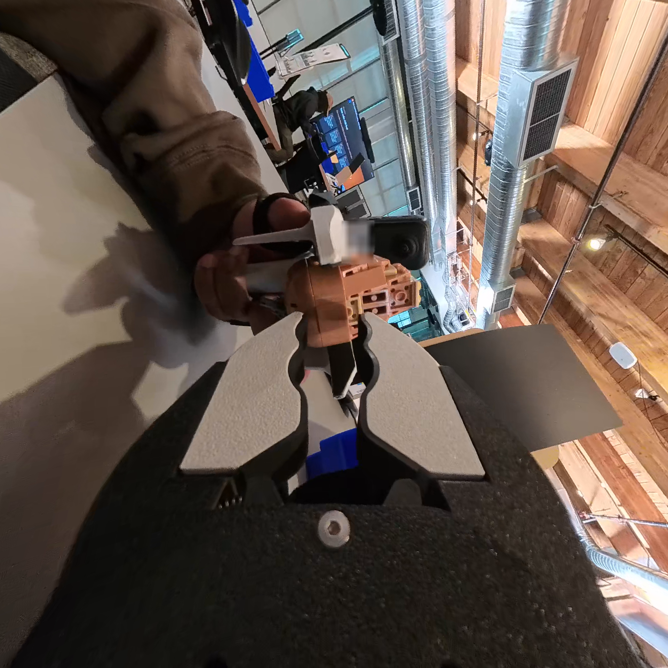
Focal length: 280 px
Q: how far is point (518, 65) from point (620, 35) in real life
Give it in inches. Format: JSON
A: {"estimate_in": 34.6}
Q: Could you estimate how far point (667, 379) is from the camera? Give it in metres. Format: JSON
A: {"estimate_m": 2.630}
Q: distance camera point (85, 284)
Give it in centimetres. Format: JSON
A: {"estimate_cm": 15.0}
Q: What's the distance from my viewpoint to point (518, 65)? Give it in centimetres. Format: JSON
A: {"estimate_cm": 218.3}
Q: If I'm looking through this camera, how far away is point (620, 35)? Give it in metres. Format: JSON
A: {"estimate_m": 2.221}
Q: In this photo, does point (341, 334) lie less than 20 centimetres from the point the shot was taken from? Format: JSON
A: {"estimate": true}
